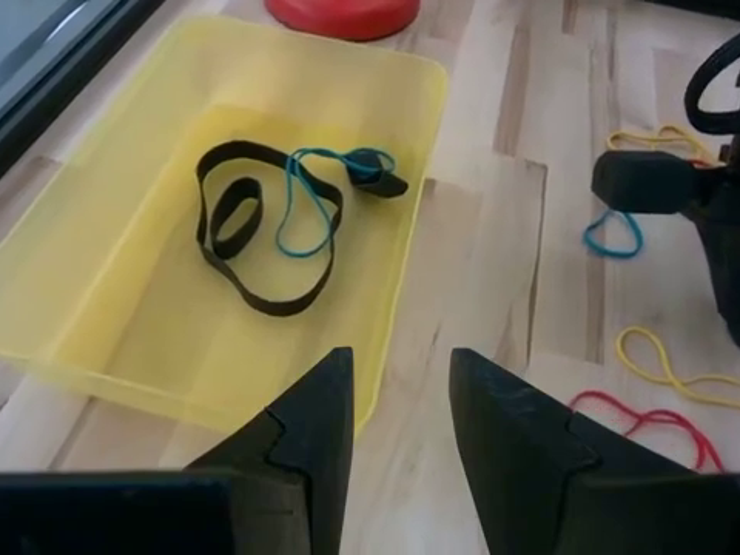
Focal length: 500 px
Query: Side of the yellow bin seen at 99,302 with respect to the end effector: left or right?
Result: left
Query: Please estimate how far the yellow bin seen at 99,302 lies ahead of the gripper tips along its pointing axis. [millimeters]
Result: roughly 170mm
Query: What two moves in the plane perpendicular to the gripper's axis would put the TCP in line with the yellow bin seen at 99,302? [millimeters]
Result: 162mm to the left and 54mm down
